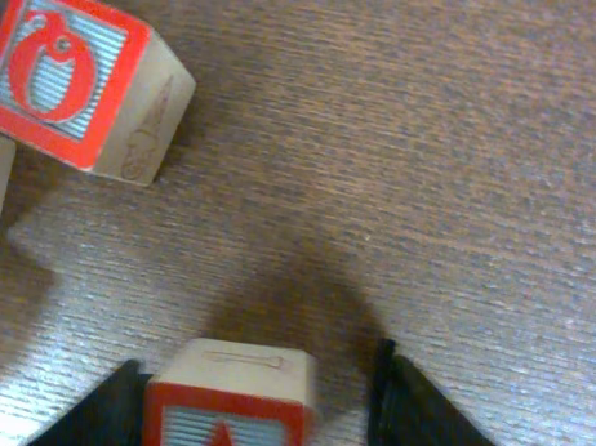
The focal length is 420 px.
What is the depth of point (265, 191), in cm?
10.5
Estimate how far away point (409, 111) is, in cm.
9.9
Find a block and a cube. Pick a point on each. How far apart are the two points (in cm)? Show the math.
Block: at (85, 85), depth ≈ 7.9 cm
Cube: at (230, 397), depth ≈ 7.4 cm
Offset in the image plane ≈ 6.3 cm
Depth offset = 7.9 − 7.4 = 0.5 cm
Distance = √(offset in the image plane² + depth offset²) = √(6.3² + 0.5²) = 6.3 cm
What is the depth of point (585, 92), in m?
0.09
